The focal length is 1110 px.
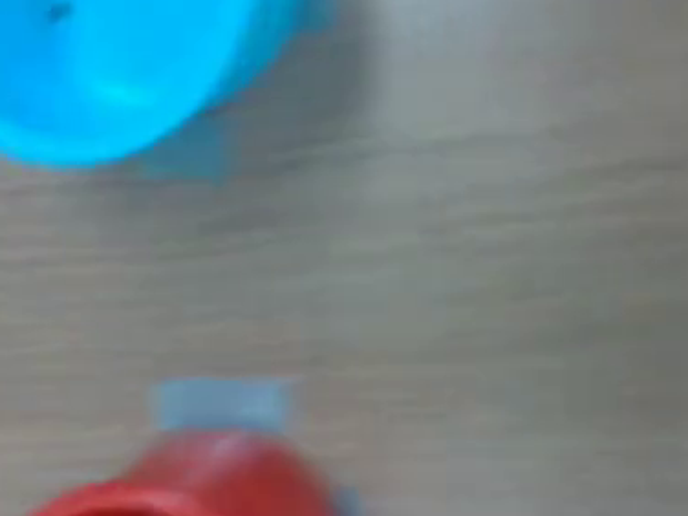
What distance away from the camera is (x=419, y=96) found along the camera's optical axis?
1.082 ft

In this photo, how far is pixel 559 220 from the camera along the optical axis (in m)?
0.328

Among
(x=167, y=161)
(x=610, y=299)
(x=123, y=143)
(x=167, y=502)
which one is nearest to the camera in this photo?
(x=123, y=143)

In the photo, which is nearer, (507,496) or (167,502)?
(167,502)

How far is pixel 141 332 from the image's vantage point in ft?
1.200

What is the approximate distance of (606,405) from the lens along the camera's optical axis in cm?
33.6

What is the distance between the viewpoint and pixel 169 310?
0.362 metres

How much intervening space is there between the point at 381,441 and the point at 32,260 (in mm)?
129

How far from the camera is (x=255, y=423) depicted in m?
0.363

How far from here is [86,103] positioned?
0.335 m

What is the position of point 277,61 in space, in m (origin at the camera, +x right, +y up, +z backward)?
(-0.020, 0.059, -0.337)

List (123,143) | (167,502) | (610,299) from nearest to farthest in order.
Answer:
(123,143) → (167,502) → (610,299)

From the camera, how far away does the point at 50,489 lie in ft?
1.265

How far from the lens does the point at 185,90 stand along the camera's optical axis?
267 mm

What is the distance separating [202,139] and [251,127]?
17 millimetres

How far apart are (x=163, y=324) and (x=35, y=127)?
0.308 ft

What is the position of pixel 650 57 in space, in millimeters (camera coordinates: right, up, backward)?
(85, 56, -313)

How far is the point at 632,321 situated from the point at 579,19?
3.49 inches

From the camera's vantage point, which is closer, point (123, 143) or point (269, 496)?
point (123, 143)

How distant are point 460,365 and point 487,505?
47 millimetres

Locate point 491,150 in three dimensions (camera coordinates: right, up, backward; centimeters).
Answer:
(4.3, 3.1, -32.8)

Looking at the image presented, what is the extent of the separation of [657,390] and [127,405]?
0.560 feet

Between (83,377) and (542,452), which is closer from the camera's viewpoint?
(542,452)
